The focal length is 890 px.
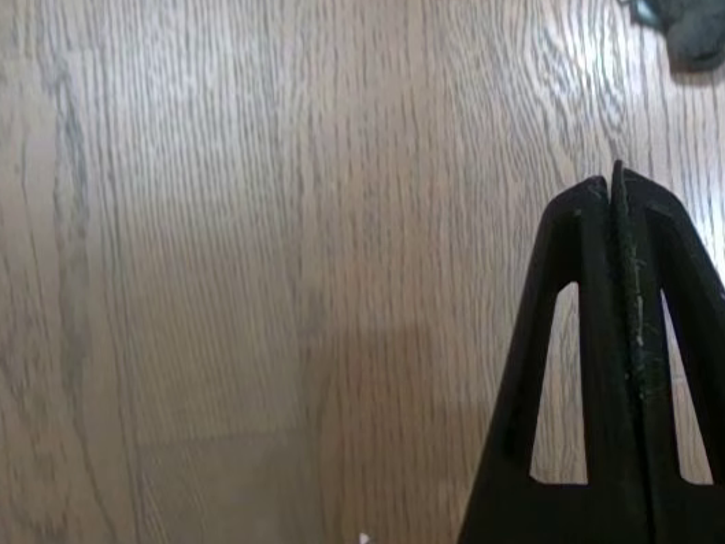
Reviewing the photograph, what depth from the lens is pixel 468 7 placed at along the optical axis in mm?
633

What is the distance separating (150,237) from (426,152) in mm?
213

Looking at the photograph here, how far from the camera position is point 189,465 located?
67.1 centimetres

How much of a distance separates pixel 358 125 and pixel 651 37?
0.222 meters

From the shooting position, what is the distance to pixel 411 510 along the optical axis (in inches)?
24.81

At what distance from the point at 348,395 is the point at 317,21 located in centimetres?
27.4

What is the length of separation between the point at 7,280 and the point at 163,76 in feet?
0.624

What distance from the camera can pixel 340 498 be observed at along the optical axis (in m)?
0.643

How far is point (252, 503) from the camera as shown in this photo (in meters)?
0.658

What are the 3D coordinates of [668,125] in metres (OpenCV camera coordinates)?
(0.214, -0.106, 0.596)

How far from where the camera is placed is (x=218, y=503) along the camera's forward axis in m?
0.664

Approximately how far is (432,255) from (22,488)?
1.130 feet

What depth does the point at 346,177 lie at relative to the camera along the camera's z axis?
0.649 metres

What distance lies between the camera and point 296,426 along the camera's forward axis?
652 mm

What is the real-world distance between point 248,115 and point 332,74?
0.069 metres

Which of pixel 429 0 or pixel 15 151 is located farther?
pixel 15 151

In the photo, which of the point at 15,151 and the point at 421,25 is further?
the point at 15,151

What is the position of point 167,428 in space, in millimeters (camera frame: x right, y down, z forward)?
(-138, 111, 675)

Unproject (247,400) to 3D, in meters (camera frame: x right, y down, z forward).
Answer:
(-0.081, 0.091, 0.662)

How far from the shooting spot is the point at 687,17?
54.5cm
